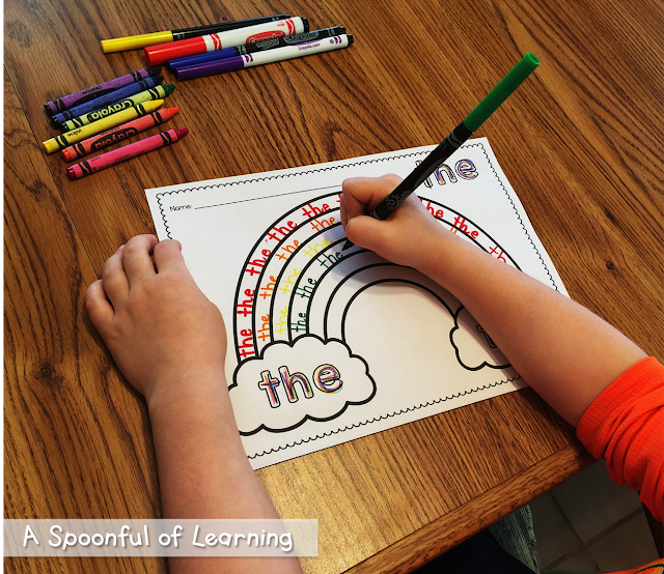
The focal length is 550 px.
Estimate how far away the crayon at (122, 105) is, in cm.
60.5
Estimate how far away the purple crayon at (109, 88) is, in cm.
60.9
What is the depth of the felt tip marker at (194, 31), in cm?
65.8
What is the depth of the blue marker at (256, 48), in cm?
68.0
